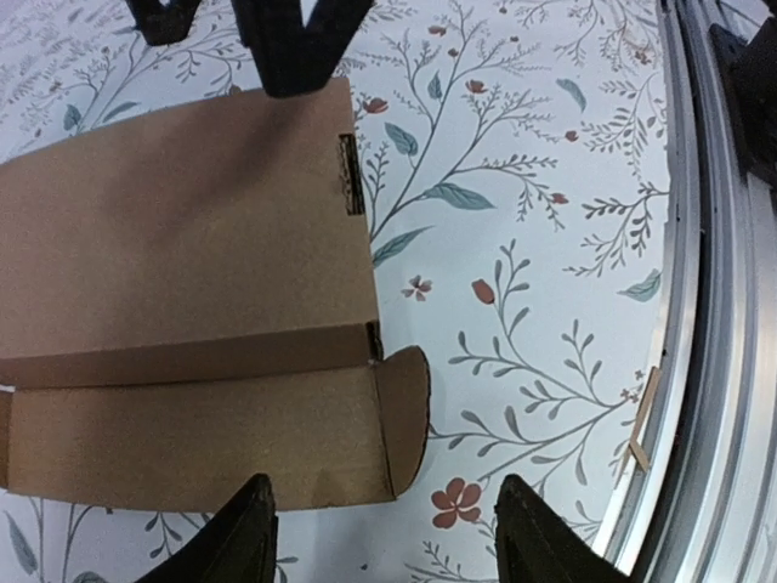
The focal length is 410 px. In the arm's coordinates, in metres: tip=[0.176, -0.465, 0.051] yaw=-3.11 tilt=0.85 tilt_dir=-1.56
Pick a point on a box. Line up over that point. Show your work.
Box: at (190, 346)
Going straight down, the gripper lands at: (384, 488)
Error right in the picture ~ -0.052 m
Error up in the picture ~ 0.036 m
Picture right, in the arm's axes = (cos(yaw), sin(yaw)) = (cos(-3.11), sin(-3.11)) = (-1.000, -0.032)
Picture up, in the arm's axes = (-sin(yaw), cos(yaw)) = (0.032, -1.000)
Move = error right * picture right + error up * picture up = -0.052 * (-1.000, -0.032) + 0.036 * (0.032, -1.000) = (0.053, -0.034) m
New position = tip + move = (0.176, -0.465) + (0.053, -0.034) = (0.229, -0.499) m
Length of the move = sqrt(0.053**2 + (-0.034)**2) = 0.063 m
Lined up before the move (within 0.02 m)? 0.063 >= 0.02, so no
